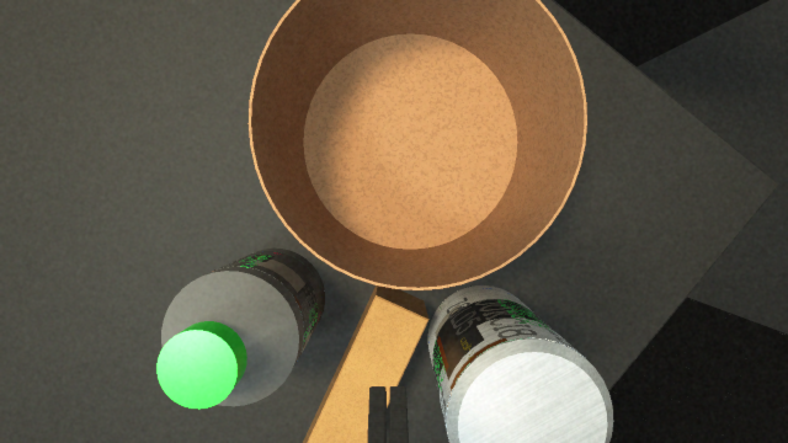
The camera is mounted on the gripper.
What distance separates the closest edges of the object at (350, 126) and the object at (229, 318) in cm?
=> 2.5
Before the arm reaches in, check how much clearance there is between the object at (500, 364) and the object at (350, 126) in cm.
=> 2.3
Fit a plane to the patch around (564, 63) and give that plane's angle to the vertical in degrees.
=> 0
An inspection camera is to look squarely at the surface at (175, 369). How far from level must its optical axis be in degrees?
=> 90
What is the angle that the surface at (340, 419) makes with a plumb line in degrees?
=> 90
